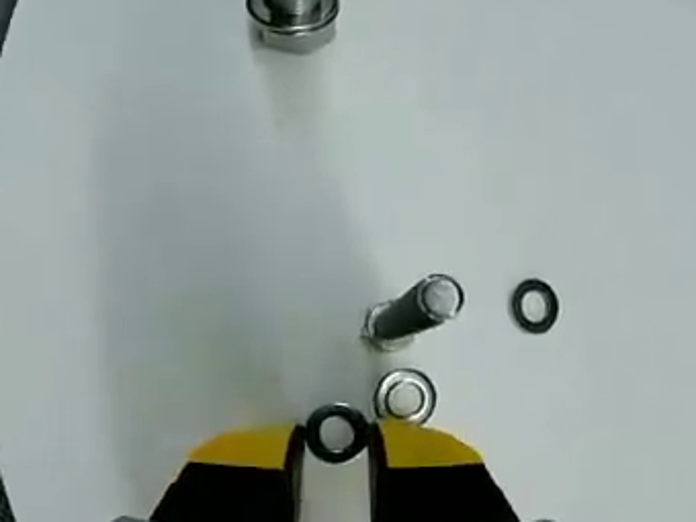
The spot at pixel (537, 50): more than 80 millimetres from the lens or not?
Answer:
Yes.
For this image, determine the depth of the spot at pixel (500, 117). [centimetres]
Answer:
15.9 centimetres.
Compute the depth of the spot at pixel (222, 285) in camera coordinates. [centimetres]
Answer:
13.6 centimetres.
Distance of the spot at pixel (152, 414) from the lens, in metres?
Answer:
0.124 metres.
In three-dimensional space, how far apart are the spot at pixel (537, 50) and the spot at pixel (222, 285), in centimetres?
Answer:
17.2 centimetres.
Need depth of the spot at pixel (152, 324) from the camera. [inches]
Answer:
5.2 inches.
